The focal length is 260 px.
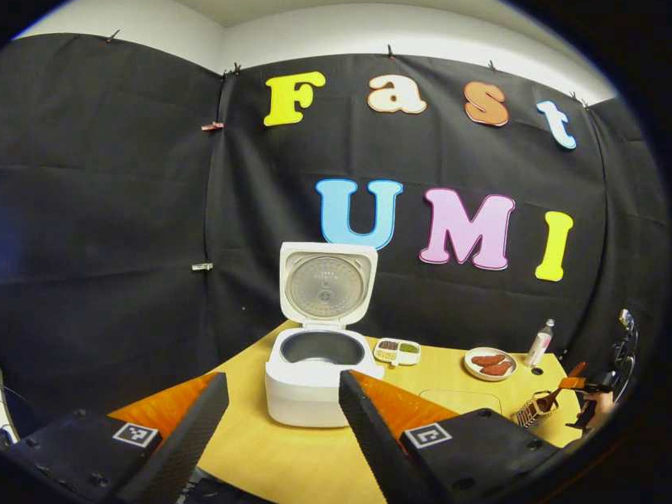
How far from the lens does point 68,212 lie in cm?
45.6

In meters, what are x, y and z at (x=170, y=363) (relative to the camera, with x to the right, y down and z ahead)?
(-0.695, 0.564, 0.858)

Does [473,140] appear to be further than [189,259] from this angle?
No

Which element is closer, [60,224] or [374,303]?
[60,224]

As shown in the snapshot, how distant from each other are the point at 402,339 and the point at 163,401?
3.232 ft

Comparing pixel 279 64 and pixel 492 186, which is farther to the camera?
pixel 279 64

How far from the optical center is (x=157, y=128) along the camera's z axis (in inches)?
28.76

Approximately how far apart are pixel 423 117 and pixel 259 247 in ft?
3.070

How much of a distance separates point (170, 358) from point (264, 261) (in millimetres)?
661

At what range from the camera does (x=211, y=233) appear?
41.87 inches

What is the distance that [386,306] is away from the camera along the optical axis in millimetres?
967

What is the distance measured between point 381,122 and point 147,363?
1.452 m

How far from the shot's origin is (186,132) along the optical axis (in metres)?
0.872

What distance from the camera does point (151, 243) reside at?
2.583 ft

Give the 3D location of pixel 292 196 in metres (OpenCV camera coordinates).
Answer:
(-0.172, -0.260, 1.025)

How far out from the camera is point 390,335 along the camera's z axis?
0.967m

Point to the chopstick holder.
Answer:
(534, 410)

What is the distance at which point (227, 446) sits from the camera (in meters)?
0.336

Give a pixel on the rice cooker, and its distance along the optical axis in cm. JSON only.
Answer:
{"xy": [319, 373], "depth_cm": 42.4}
